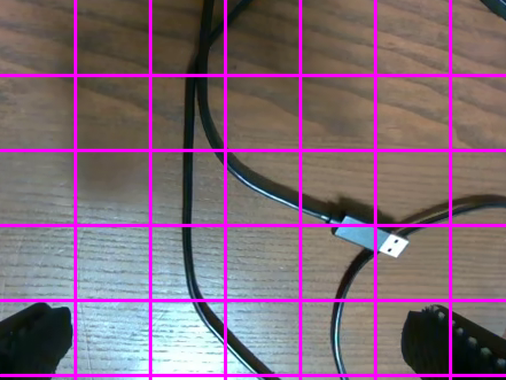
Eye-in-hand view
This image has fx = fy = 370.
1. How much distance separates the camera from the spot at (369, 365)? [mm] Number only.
222
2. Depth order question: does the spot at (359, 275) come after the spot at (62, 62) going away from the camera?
yes
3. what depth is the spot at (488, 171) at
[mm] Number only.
221
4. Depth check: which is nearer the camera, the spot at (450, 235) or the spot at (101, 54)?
spot at (101, 54)
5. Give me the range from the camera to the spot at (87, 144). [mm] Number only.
169
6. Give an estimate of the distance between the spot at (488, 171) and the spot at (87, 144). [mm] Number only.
220
